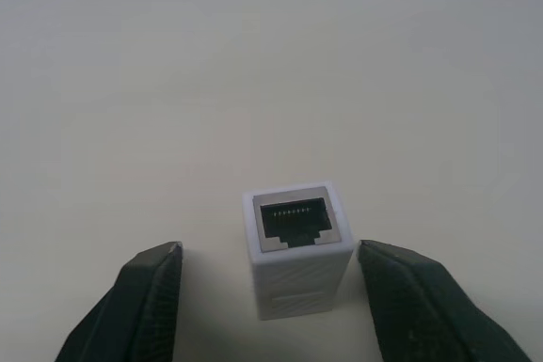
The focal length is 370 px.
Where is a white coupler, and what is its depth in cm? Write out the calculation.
Location: (298, 260)
Opposite edges: (249, 257), (354, 242)
Apparent size = sqrt((354 - 249)**2 + (257 - 242)**2) = 106 px
Real size ~ 2.2 cm
Depth = focal length * real size / apparent size = 370 * 2.2 / 106 = 7.7 cm
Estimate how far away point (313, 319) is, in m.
0.097
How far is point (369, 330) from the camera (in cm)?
9.3
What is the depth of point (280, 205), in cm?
8.6
